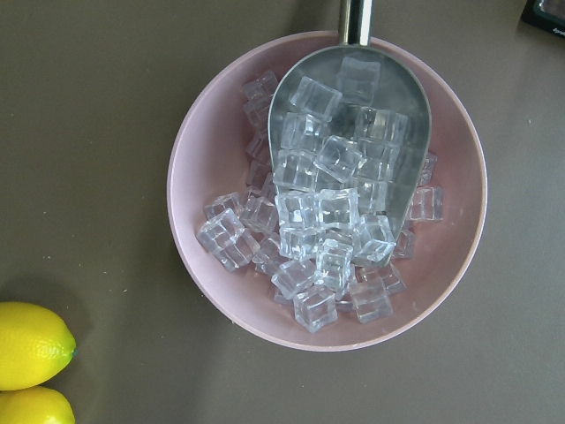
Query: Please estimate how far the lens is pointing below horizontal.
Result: 86 degrees.
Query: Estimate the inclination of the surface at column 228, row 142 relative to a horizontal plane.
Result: 67 degrees.
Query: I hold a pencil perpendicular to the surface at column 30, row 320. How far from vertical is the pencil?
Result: 67 degrees.
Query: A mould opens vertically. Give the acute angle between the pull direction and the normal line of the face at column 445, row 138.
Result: 78 degrees.
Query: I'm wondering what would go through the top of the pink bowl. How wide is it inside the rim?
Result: 19cm.
